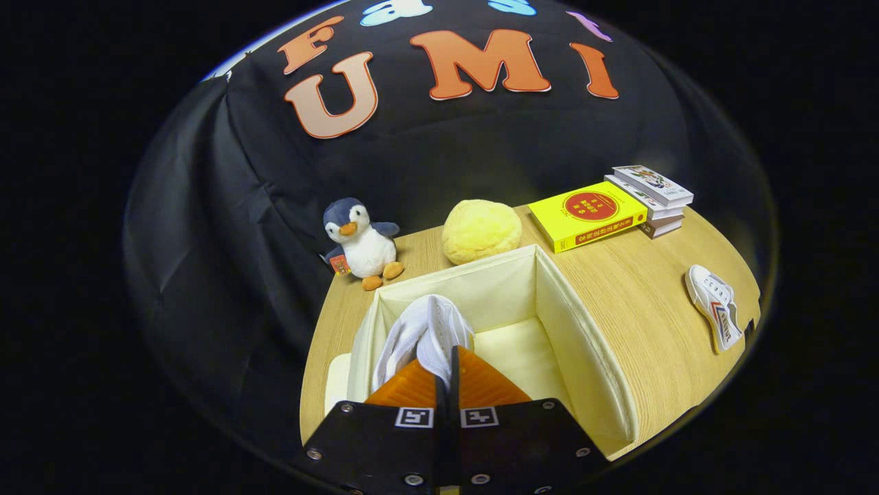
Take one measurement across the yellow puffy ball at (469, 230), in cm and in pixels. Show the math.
True span ≈ 15.9 cm
Endpoints: (442, 238), (518, 216)
Span in pixels = sqrt((518 - 442)^2 + (238 - 216)^2) = 79 px
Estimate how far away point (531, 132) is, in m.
0.528
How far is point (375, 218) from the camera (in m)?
0.748
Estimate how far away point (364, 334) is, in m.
0.212
